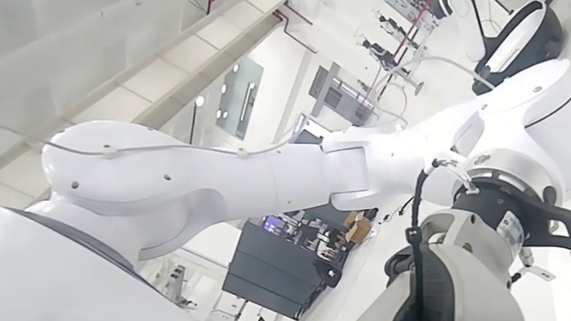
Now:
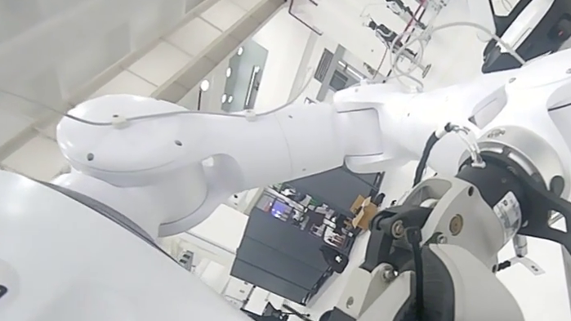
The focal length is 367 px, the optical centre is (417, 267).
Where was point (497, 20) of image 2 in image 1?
[487, 41]
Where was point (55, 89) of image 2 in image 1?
[49, 105]
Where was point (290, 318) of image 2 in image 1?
out of view
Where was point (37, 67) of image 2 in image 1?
[30, 83]
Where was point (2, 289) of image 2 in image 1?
out of view
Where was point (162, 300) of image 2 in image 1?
out of view
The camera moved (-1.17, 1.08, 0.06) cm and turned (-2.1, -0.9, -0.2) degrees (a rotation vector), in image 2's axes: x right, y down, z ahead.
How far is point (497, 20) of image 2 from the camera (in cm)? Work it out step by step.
In image 1: (487, 41)
Lens distortion: small
Without the rotation = (487, 41) rotated by (2.1, 0.9, 0.2) degrees = (496, 22)
Shift in y = 22 - 20 = 2 px, too small to triangulate
Estimated depth: about 266.6 cm
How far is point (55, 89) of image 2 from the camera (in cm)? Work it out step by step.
In image 1: (49, 105)
Lens distortion: small
Without the rotation = (49, 105) rotated by (2.1, 0.9, 0.2) degrees = (55, 90)
Shift in y = 90 - 89 = 1 px, too small to triangulate
Estimated depth: about 399.1 cm
